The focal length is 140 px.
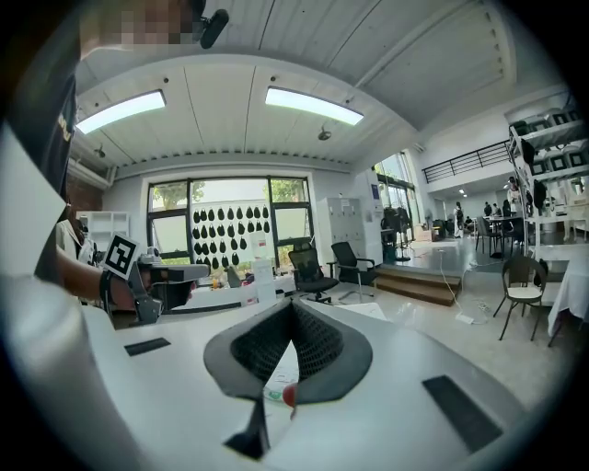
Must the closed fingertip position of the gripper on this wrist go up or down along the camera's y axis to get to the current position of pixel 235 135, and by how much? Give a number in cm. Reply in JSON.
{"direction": "up", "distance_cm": 166.7}

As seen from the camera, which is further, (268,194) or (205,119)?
(268,194)

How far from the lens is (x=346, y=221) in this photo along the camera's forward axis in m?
2.75

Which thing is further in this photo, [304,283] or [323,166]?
[323,166]

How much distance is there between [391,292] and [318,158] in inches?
126.08

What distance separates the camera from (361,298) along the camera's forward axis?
1.78 m

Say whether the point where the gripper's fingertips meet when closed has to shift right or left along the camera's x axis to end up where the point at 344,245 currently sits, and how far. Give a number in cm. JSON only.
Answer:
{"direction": "right", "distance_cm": 90.5}

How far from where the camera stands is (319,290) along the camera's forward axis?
1.75 metres

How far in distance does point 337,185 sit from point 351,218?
1.03m

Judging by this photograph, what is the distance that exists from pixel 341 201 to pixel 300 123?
5.479ft

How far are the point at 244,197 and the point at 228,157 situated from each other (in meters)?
0.87

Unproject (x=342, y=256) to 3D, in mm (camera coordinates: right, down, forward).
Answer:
(804, 389, 2234)

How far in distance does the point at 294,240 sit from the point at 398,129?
3190 mm

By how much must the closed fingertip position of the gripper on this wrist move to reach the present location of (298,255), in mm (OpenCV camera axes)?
(72, 334, 2272)

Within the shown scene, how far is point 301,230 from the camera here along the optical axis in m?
3.27

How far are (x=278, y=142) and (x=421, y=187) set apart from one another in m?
5.58

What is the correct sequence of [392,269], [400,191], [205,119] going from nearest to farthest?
[205,119], [392,269], [400,191]

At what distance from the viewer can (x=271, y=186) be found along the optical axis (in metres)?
3.02

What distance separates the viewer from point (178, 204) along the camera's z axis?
2.32 metres

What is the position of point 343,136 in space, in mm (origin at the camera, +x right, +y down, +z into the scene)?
(923, -1826, 2228)

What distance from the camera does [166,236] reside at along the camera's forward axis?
2.22 meters

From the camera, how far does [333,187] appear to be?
10.668 ft

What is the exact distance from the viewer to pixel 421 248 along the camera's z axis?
3.38 m

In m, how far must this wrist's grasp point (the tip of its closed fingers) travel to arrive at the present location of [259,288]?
2.35

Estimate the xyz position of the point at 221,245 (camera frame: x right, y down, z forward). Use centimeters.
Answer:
(-148.4, 24.5, 259.8)

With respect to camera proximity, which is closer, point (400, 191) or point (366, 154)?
point (366, 154)

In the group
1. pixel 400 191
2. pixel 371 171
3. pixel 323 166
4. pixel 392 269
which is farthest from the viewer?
pixel 400 191
